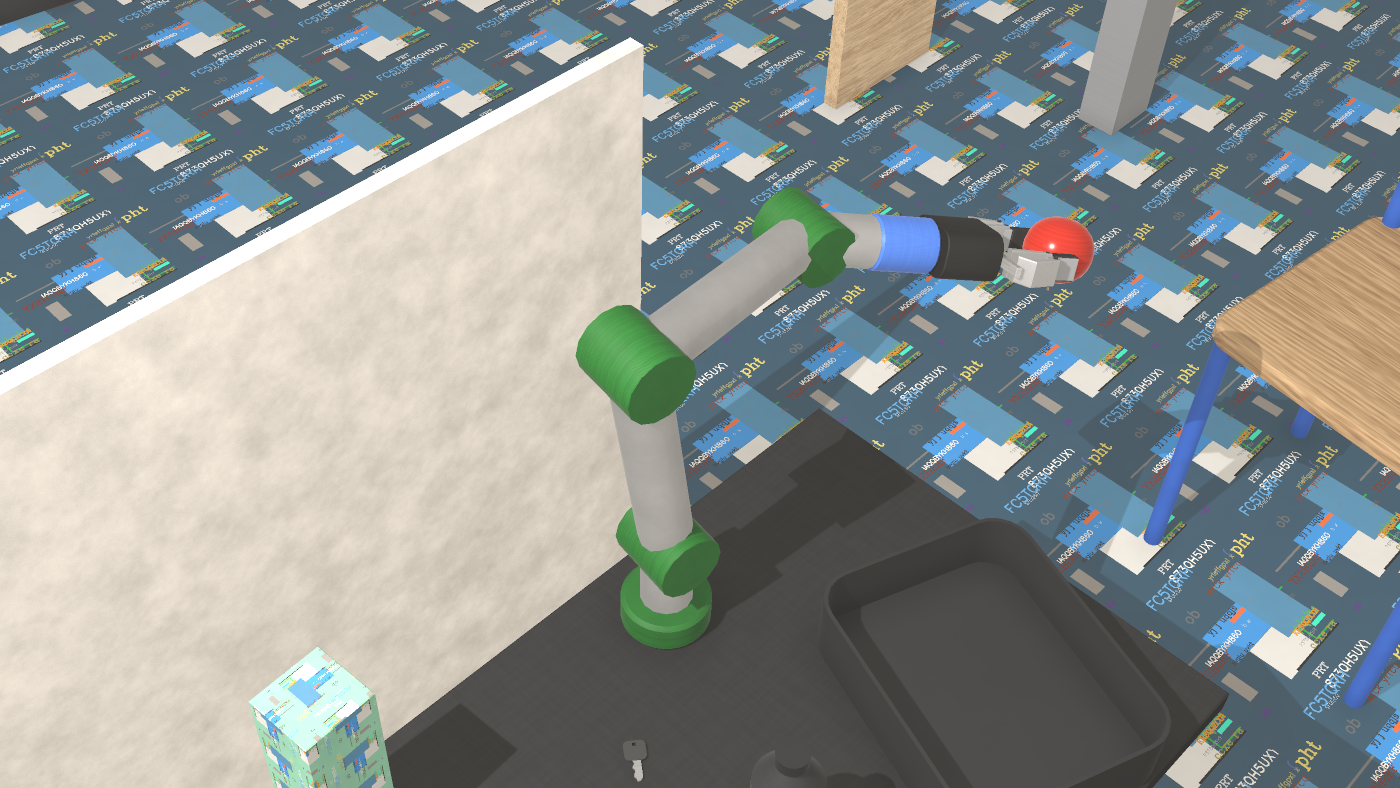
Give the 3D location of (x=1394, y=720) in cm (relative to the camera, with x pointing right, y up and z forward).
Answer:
(100.5, -47.2, 234.3)

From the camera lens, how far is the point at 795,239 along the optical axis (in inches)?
58.63

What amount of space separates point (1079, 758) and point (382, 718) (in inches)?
36.81

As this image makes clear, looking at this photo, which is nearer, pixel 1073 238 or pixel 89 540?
pixel 89 540

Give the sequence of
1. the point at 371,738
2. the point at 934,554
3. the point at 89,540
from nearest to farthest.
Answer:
the point at 371,738 < the point at 89,540 < the point at 934,554

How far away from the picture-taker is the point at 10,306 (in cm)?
284.3

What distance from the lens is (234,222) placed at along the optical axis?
3019 mm

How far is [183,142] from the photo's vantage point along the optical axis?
3.181 meters

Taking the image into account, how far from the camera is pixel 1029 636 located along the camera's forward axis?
1.586 metres

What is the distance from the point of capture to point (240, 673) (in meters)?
1.773

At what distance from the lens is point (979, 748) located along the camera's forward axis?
4.908 feet

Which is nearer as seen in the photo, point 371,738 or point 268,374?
point 371,738

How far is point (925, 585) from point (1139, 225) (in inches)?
66.24

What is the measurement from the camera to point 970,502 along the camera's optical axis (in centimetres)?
260.4

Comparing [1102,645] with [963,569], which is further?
[963,569]

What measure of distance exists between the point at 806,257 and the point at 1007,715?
470 millimetres

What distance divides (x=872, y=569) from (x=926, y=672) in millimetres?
110

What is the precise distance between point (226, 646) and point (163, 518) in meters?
0.234

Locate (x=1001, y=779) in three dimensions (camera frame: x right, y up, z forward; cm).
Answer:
(27.4, -35.1, 147.4)

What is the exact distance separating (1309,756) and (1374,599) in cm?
33.0

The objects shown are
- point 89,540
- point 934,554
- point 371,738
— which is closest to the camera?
point 371,738

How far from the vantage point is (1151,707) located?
1.476m

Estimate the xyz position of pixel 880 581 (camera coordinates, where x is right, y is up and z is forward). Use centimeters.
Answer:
(17.7, -18.4, 158.8)
